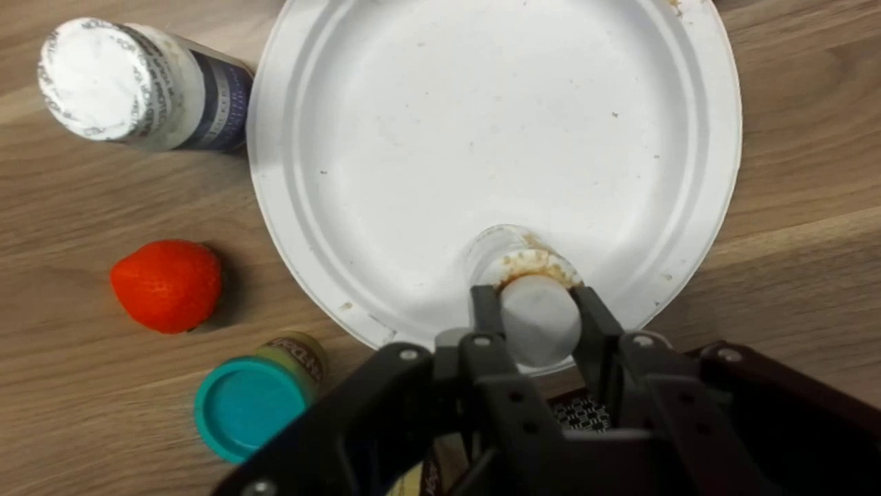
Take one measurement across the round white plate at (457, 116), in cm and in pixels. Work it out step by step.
Physical size ≈ 21.8 cm
Edge pixels: (252, 174), (736, 174)
Size in the image = 736 - 252 = 484 px
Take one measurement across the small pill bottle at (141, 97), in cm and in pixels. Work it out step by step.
Physical size ≈ 4.3 cm
Edge pixels: (134, 146), (153, 28)
Size in the image = √((153 - 134)² + (146 - 28)²) = 120 px
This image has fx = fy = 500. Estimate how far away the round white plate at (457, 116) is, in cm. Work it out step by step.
Distance = focal length × physical size / size in the image = 500 × 21.8 / 484 = 22.5 cm
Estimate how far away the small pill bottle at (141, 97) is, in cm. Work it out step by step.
Distance = focal length × physical size / size in the image = 500 × 4.3 / 120 = 17.9 cm
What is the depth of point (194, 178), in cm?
25.7
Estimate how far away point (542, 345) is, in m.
0.154
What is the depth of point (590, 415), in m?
0.233
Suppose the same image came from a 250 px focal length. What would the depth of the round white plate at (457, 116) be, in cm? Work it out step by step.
Distance = focal length × physical size / size in the image = 250 × 21.8 / 484 = 11.3 cm
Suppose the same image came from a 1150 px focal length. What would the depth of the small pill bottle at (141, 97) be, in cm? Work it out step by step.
Distance = focal length × physical size / size in the image = 1150 × 4.3 / 120 = 41.2 cm
